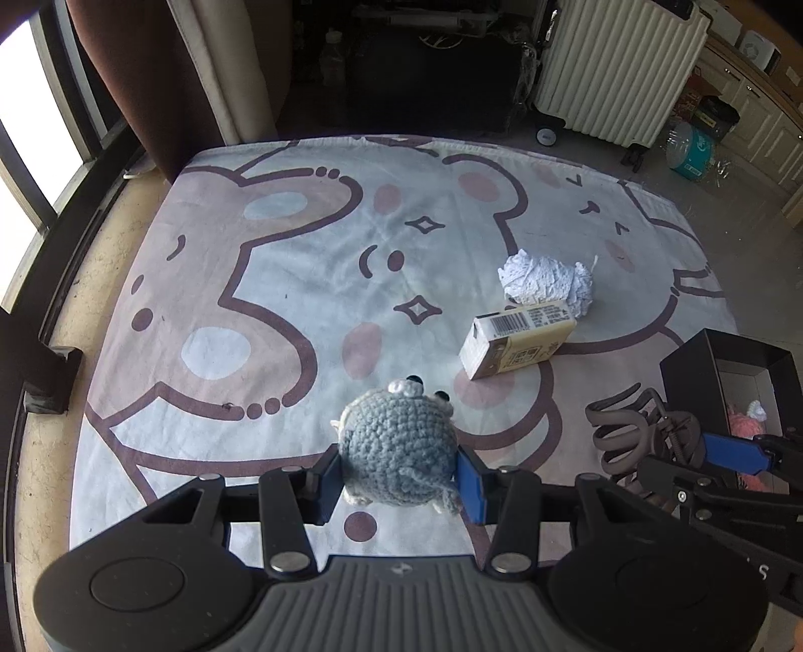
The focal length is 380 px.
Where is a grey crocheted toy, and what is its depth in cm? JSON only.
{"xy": [397, 440], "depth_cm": 13.4}
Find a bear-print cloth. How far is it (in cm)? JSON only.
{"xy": [296, 277], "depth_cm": 30.7}
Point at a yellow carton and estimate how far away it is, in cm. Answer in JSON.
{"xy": [508, 340], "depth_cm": 23.4}
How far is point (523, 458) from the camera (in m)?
0.254
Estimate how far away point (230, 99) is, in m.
0.320
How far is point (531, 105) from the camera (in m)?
0.654
